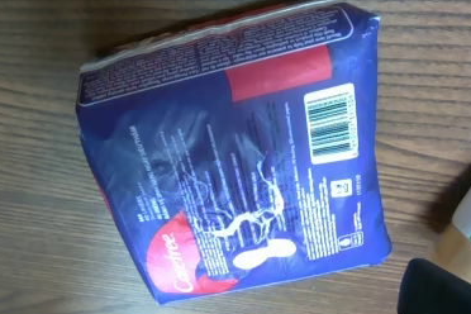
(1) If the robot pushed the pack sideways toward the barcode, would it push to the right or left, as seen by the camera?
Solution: right
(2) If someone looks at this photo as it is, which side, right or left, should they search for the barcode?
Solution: right
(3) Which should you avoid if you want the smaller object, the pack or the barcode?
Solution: the pack
